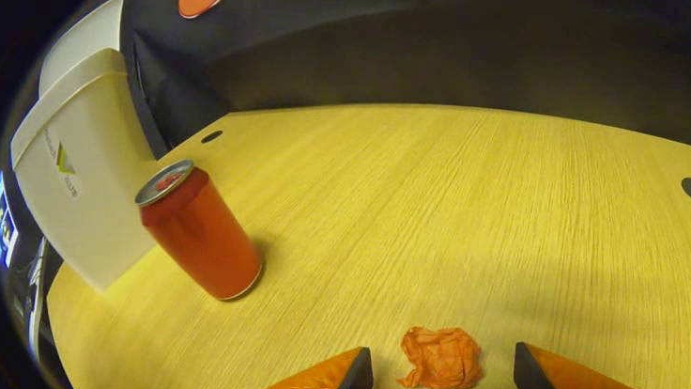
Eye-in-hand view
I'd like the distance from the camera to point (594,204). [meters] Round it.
0.19 m
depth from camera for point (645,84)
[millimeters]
203 mm
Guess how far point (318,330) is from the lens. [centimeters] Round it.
18 cm
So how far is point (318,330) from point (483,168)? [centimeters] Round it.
22 cm
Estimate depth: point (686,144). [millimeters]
203 mm
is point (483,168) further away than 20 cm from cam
yes
